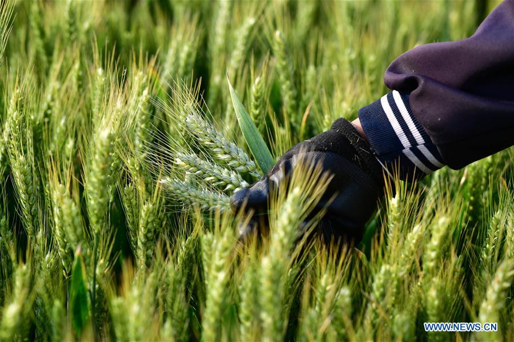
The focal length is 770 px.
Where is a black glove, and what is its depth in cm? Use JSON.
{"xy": [342, 184], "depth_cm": 76.6}
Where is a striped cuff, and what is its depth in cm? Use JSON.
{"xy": [398, 137], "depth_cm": 76.6}
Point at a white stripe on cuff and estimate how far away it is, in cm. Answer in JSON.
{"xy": [402, 136], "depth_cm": 76.6}
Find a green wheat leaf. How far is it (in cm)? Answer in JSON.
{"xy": [251, 133], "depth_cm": 79.2}
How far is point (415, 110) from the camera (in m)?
0.749
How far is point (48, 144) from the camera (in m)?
0.830
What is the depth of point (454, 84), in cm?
74.0
